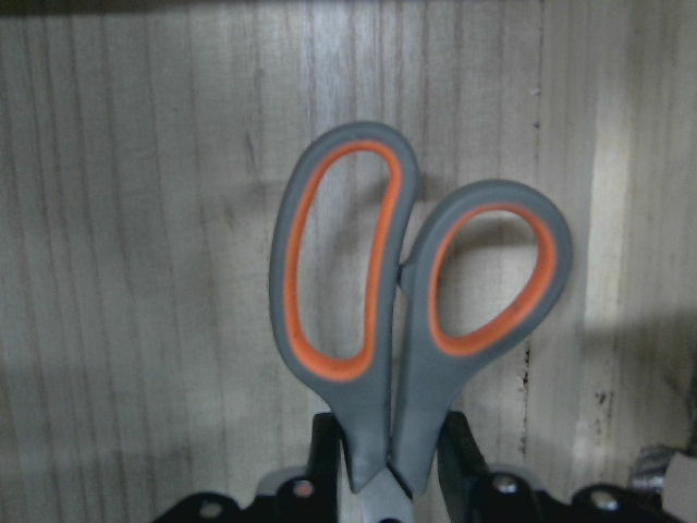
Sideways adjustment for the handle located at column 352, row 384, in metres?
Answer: 0.011 m left.
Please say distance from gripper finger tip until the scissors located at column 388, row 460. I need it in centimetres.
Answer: ~2.1 cm.
